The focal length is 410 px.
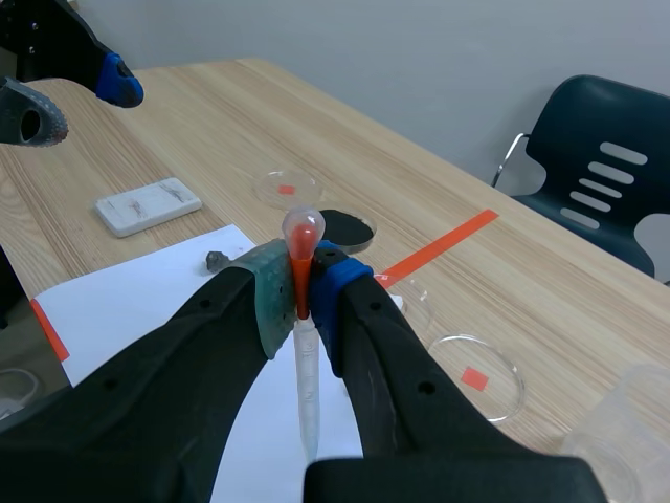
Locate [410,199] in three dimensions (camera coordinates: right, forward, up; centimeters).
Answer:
(9.9, 58.7, 7.1)

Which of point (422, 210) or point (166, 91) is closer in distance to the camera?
point (422, 210)

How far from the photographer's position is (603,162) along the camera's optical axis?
1.053 m

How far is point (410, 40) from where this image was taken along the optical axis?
1118 mm

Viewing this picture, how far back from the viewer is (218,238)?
463 mm

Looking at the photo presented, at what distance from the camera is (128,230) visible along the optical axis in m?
0.441

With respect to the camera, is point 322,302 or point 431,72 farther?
point 431,72

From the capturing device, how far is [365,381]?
0.266ft

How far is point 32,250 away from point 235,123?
37.0cm

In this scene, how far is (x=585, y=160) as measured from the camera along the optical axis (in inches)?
42.06

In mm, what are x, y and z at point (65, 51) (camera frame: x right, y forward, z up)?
(-176, 258, 126)

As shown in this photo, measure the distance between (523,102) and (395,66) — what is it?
372 mm

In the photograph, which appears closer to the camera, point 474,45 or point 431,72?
point 474,45

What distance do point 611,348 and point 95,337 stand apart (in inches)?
19.95

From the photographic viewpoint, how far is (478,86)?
1.131m

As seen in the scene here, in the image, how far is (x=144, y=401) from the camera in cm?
6.2

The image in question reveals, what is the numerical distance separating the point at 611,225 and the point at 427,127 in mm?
591

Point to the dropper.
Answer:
(305, 377)
